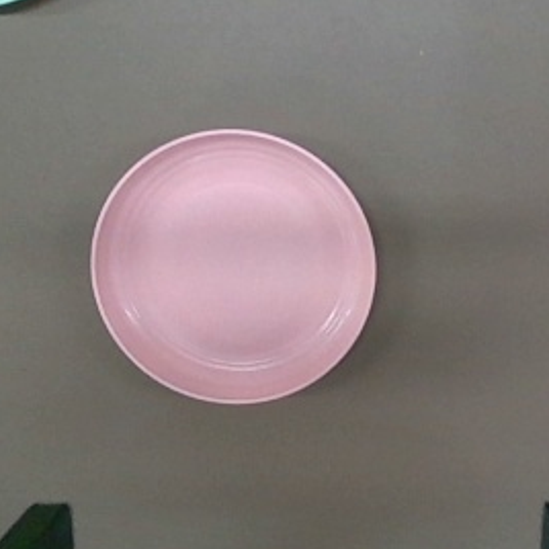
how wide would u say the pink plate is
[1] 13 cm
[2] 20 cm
2
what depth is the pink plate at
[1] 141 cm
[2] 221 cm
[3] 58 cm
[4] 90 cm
3
